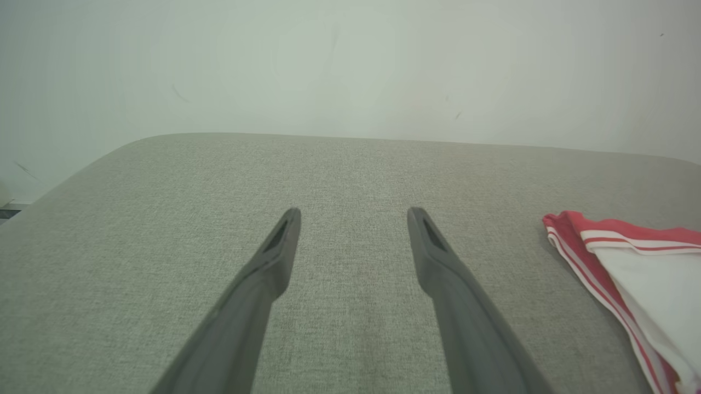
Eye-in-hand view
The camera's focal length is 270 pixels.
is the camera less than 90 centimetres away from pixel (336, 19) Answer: yes
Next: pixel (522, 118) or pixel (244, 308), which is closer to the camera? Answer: Depth-wise, of pixel (522, 118) and pixel (244, 308), the nearer is pixel (244, 308).
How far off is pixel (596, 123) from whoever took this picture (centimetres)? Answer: The scene depth at pixel (596, 123) is 58.0 centimetres.
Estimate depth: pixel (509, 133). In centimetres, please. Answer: Relative to the camera, pixel (509, 133) sits at a depth of 59.1 centimetres.
